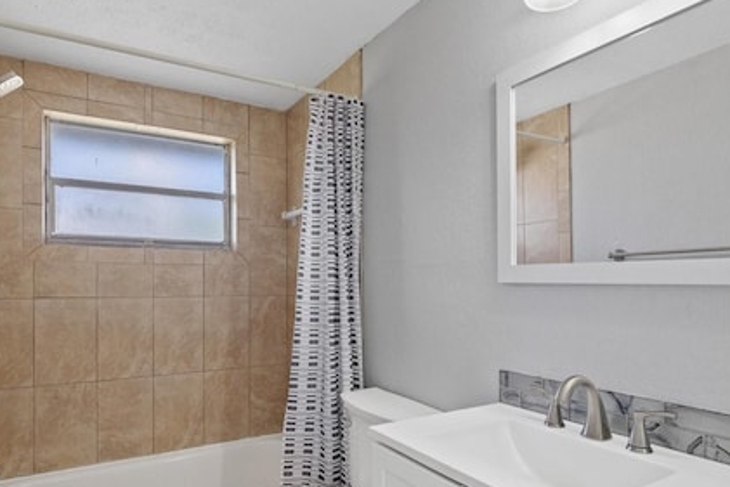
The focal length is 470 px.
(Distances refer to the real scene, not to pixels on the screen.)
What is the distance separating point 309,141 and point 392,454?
1486 mm

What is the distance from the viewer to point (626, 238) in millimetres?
1221

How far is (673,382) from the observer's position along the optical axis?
3.57 ft

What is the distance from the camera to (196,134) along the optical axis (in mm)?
2775

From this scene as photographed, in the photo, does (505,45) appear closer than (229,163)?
Yes

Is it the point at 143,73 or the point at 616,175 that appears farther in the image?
the point at 143,73

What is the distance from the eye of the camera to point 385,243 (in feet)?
6.95

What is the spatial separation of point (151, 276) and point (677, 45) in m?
2.44

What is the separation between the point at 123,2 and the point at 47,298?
1.44 metres

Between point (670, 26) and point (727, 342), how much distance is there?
737 millimetres

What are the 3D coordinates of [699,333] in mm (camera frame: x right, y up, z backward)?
(749, -208, -1055)

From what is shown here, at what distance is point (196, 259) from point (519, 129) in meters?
1.91

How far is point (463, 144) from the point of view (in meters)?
1.74

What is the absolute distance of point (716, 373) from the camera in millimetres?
1021

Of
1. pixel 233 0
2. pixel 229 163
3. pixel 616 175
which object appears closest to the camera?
pixel 616 175

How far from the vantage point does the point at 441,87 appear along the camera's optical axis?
6.11 feet

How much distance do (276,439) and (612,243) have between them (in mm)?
2231

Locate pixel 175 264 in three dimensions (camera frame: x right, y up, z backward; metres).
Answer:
(-1.08, -0.13, -2.61)

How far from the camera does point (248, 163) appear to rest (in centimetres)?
293

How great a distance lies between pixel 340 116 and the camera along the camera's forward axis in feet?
7.33

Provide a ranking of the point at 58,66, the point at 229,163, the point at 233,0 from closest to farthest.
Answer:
1. the point at 233,0
2. the point at 58,66
3. the point at 229,163

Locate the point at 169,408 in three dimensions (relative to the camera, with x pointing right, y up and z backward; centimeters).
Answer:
(-110, -93, -249)

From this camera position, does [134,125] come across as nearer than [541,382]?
No
